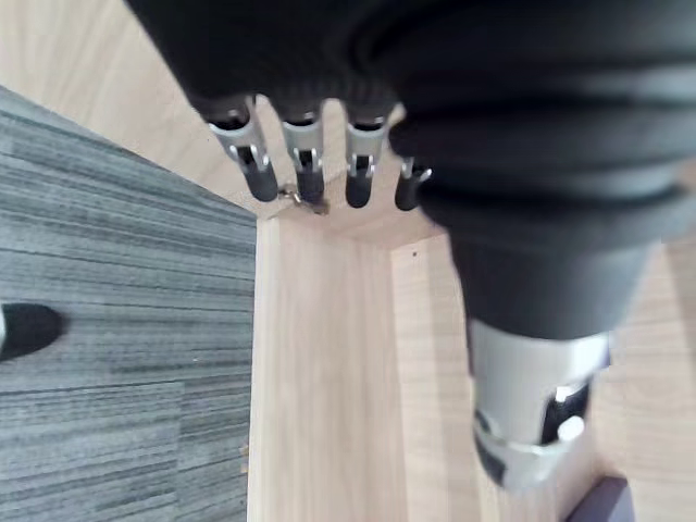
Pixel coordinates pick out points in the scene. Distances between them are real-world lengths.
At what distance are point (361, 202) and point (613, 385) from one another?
552 millimetres

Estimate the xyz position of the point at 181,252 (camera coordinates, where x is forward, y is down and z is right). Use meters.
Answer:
(0.563, -0.029, -0.301)

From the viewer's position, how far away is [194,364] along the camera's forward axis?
1.793 ft

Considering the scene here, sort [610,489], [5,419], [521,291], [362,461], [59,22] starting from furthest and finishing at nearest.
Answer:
[362,461], [610,489], [5,419], [59,22], [521,291]

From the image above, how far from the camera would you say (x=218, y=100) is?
0.225 ft

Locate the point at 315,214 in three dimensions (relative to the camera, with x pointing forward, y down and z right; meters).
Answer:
(0.611, -0.102, -0.077)

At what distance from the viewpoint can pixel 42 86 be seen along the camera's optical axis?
383mm

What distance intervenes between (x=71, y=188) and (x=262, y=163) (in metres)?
0.508

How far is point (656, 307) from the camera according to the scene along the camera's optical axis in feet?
1.552

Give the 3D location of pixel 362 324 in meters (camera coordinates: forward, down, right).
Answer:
(0.713, 0.119, 0.011)

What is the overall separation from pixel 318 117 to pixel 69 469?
0.564 metres

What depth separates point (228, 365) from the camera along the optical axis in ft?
1.919

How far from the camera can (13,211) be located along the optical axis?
42.7 centimetres

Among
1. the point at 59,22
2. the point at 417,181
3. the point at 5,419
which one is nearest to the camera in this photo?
the point at 417,181

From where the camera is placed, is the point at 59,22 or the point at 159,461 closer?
the point at 59,22

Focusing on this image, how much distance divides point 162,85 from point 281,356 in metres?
0.423

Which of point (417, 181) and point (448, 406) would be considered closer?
point (417, 181)

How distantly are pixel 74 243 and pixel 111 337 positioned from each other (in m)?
0.144

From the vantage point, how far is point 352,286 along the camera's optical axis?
0.710 meters

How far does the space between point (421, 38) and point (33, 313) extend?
56.9 centimetres

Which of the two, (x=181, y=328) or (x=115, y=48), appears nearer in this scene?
(x=115, y=48)

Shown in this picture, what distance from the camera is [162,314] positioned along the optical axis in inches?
20.72

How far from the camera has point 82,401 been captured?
17.43 inches
